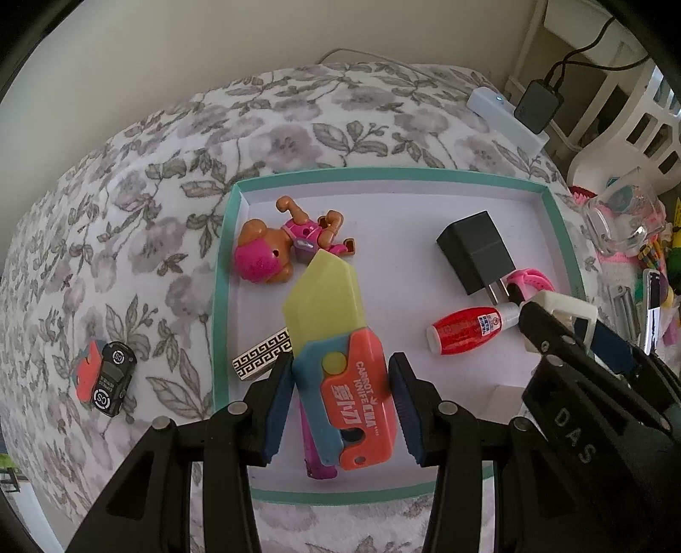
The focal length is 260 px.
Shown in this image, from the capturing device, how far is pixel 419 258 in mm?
193

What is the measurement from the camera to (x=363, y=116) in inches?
9.57

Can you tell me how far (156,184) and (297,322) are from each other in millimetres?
266

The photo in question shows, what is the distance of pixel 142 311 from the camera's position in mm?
191

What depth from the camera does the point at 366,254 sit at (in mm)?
194

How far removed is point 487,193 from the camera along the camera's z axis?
0.669 ft

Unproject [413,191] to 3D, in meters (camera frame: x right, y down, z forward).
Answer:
(0.063, -0.086, 0.206)

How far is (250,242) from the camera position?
0.521 feet

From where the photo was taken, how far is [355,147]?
22.9cm

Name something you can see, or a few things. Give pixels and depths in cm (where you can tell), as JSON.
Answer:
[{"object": "small black-and-red toy car", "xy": [107, 379]}, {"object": "black charger", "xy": [476, 251], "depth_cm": 16.3}, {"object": "patterned block", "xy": [259, 361], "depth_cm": 15.6}, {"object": "red tube", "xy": [464, 328], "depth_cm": 15.6}, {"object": "teal-rimmed tray", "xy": [221, 272], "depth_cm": 17.0}, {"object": "toy carrot knife", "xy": [340, 353], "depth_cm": 10.6}]

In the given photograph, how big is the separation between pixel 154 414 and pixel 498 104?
50.2cm

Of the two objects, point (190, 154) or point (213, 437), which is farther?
point (190, 154)

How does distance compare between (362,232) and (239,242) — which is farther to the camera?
(362,232)

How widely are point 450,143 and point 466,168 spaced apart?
3.7cm

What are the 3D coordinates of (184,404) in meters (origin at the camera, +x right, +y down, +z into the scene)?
(-0.124, 0.090, 0.169)

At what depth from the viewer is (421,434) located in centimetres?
6.6

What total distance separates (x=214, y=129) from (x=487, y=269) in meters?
0.329

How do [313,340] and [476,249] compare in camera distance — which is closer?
[313,340]
